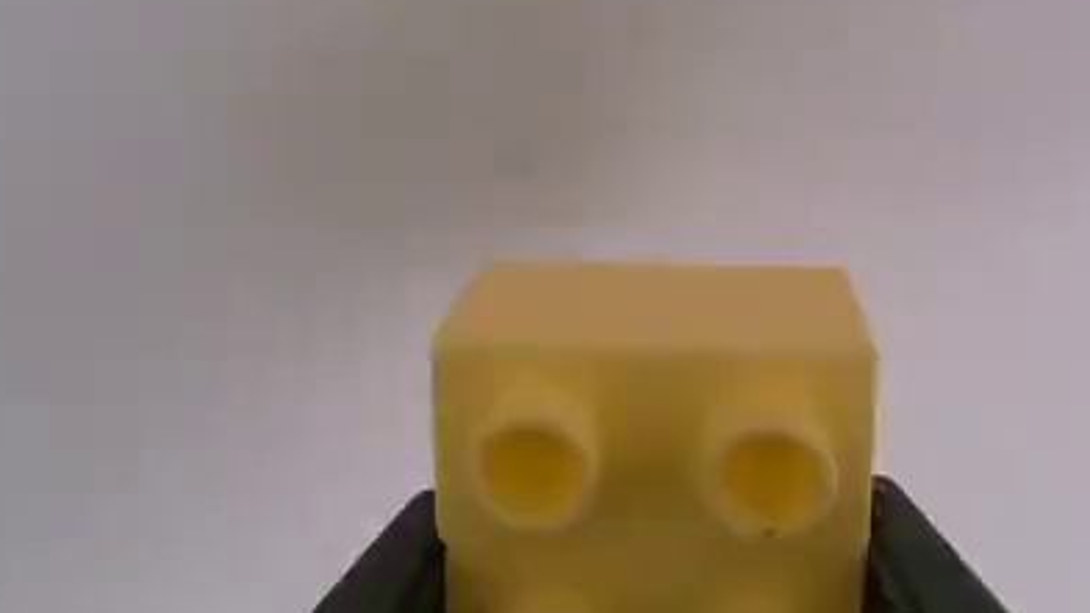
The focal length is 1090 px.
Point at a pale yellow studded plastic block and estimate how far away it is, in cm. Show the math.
Position in the image: (655, 428)
Opposite edges: (438, 524), (865, 533)
Size in the image = √((865 - 438)² + (533 - 524)²) = 427 px
Physical size ≈ 3.2 cm
Distance = focal length × physical size / size in the image = 1090 × 3.2 / 427 = 8.2 cm
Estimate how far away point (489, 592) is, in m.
0.08
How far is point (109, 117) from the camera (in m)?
0.14
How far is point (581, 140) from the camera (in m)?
0.16
